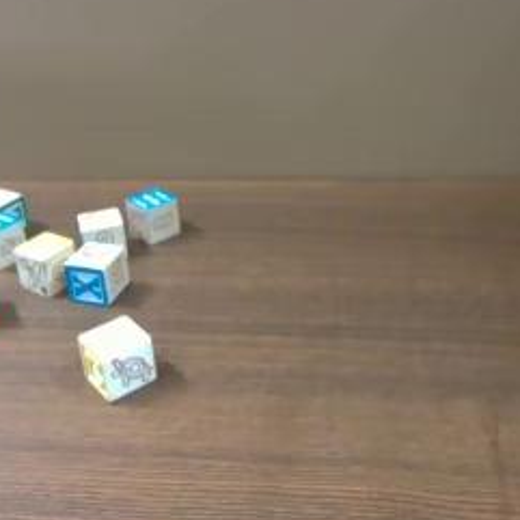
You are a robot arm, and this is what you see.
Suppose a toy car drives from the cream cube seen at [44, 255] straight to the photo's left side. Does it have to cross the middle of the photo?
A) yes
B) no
B
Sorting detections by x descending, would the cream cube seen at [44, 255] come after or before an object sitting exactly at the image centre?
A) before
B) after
B
